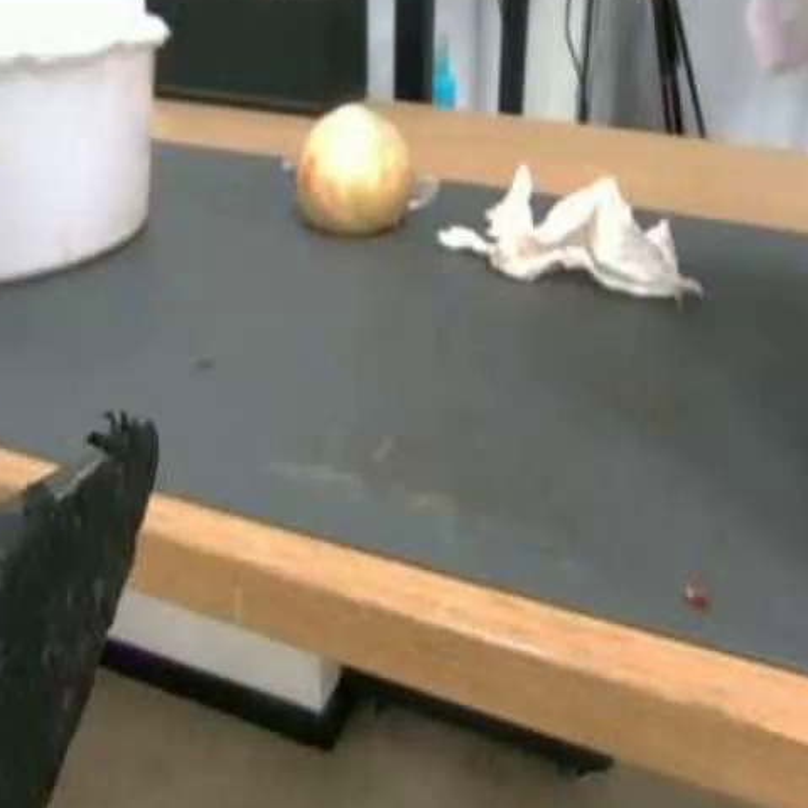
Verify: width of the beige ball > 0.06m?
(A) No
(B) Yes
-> (B)
